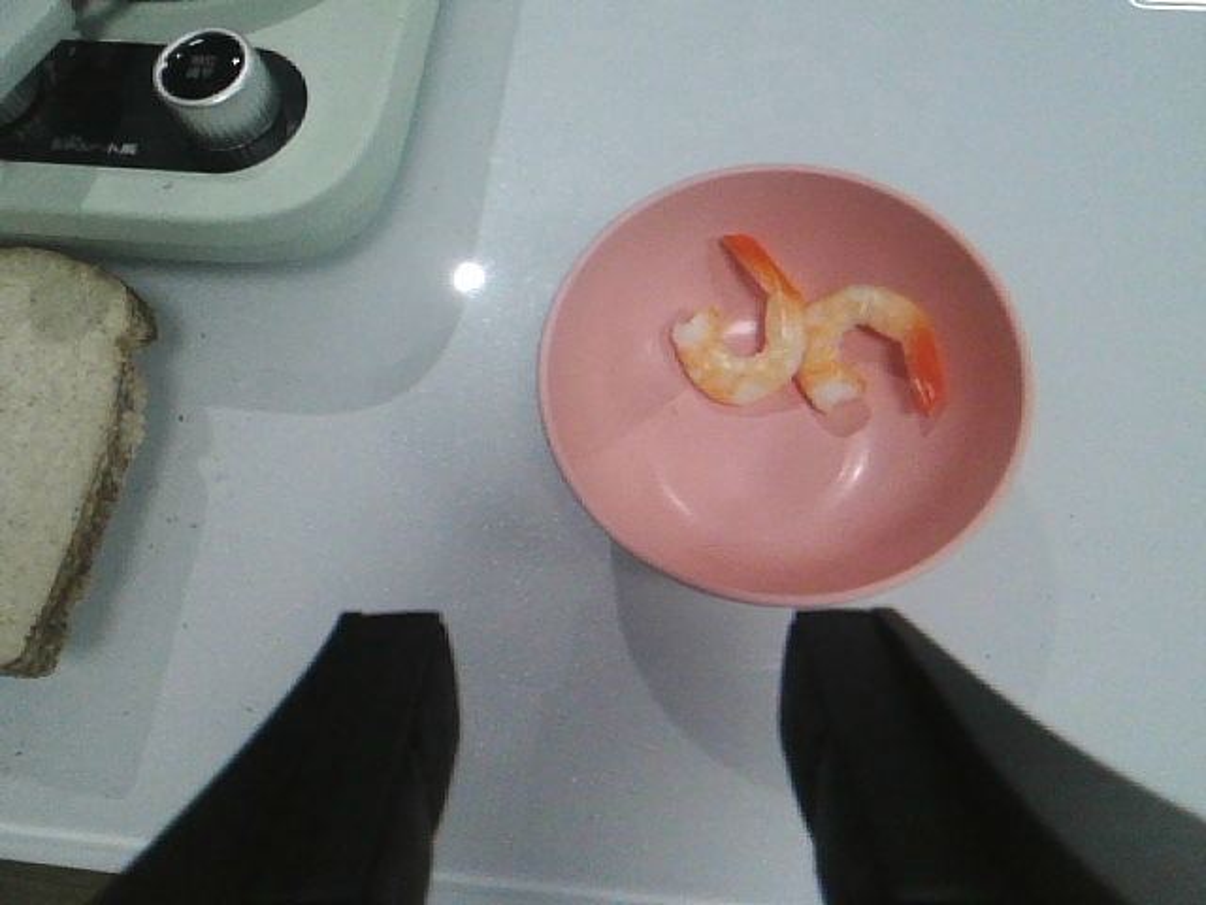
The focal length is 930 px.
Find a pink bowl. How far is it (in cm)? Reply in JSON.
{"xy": [767, 500], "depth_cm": 29.3}
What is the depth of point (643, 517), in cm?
27.7
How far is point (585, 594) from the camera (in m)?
0.300
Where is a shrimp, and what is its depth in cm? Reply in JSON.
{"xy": [730, 378], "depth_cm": 30.0}
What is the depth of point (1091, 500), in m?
0.300
